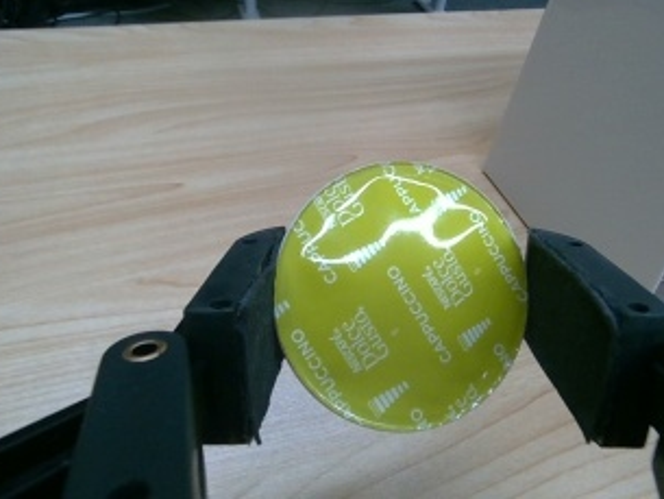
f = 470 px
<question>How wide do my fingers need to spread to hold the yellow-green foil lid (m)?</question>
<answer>0.05</answer>
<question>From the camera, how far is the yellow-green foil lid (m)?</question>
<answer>0.08</answer>
